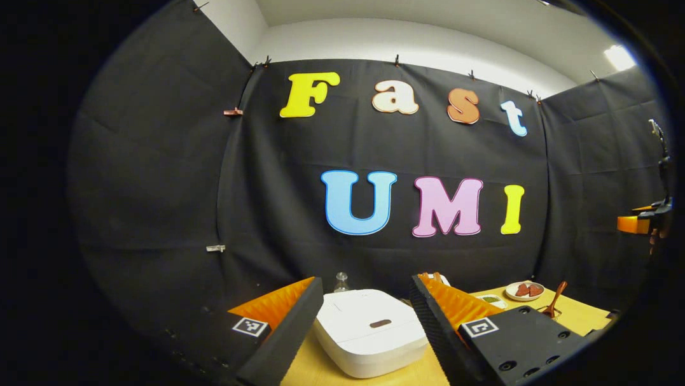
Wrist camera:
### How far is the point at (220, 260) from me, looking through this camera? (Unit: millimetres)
Looks like 798 millimetres.

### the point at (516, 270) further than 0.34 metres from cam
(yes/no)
Yes

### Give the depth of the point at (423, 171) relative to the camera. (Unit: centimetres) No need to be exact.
I'd say 86 centimetres.

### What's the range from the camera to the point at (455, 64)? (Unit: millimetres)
Estimated at 887 millimetres.

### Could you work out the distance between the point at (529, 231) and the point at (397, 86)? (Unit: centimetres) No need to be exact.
approx 110 centimetres

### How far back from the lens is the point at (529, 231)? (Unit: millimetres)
It's about 675 millimetres away.

